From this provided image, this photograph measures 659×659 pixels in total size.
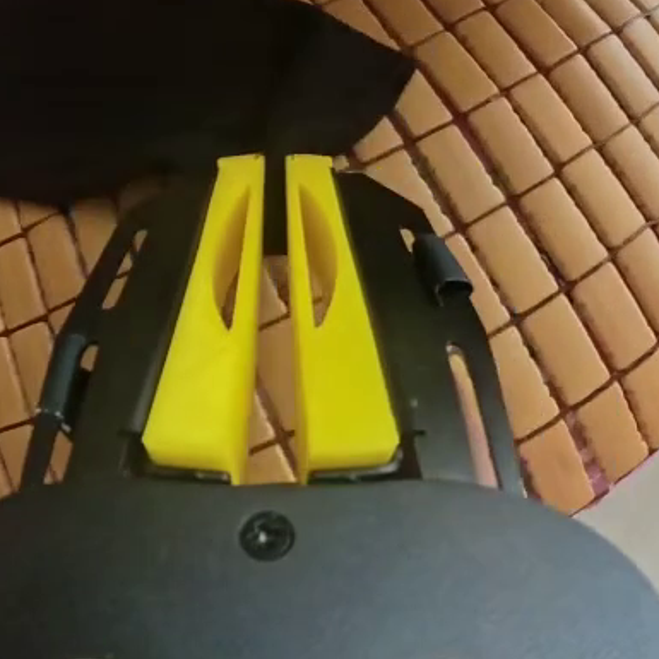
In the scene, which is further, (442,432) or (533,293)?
(533,293)

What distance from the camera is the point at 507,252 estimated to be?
0.155m

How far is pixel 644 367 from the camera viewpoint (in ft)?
0.496

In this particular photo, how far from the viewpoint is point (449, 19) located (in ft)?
0.521

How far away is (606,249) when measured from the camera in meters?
0.153

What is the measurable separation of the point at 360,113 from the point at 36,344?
0.148m

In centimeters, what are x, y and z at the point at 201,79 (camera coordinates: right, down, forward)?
(-4.9, -9.3, 16.1)

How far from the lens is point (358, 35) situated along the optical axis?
157mm

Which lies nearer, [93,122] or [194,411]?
[194,411]

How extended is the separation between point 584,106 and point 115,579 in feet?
0.629

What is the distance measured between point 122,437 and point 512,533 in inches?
2.01

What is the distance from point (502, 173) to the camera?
0.156m

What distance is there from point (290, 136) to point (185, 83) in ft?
0.162

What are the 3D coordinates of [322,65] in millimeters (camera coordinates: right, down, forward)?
(-1, -95, 157)

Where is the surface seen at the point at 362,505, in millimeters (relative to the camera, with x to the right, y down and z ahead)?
(4, 21, 57)

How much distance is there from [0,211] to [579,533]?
0.209 meters

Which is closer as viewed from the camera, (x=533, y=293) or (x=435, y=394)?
(x=435, y=394)

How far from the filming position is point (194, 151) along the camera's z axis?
6.26 inches

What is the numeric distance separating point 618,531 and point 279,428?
0.404 ft

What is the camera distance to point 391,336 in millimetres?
78

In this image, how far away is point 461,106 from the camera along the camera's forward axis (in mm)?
157
